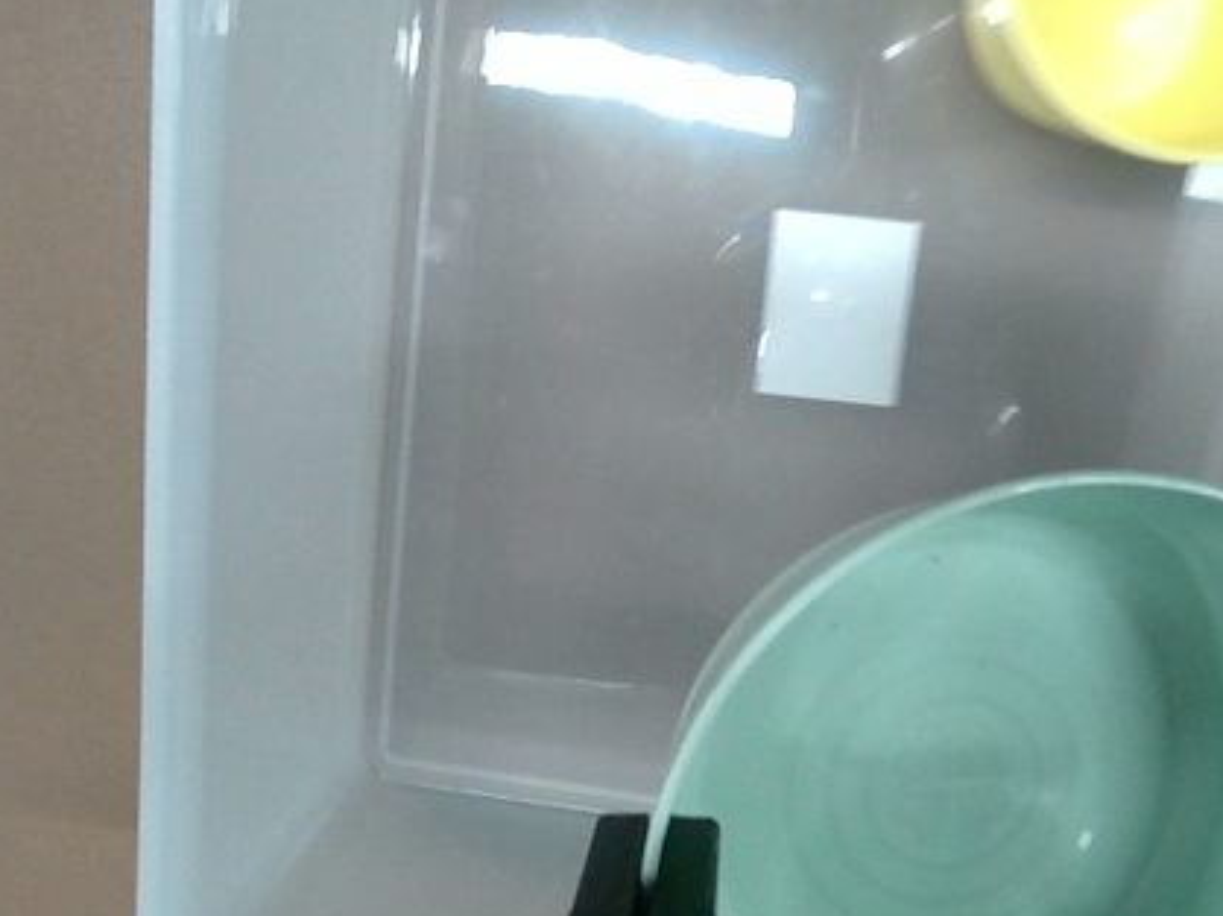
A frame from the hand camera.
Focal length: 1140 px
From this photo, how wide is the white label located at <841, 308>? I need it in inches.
about 1.4 inches
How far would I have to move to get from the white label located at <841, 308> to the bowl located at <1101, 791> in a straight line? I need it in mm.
about 136 millimeters
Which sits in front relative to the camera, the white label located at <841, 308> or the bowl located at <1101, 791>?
the bowl
